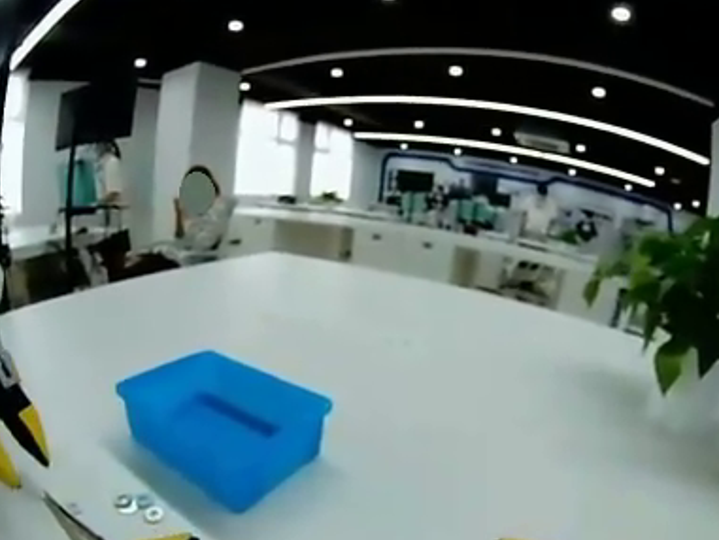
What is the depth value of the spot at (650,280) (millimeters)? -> 438 mm
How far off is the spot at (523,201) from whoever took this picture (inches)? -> 195.9 in
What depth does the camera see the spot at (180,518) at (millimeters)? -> 222 mm
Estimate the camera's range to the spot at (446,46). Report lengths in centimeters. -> 342.0 cm
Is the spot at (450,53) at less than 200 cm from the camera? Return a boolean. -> false
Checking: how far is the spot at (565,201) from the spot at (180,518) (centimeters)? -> 559.9 cm
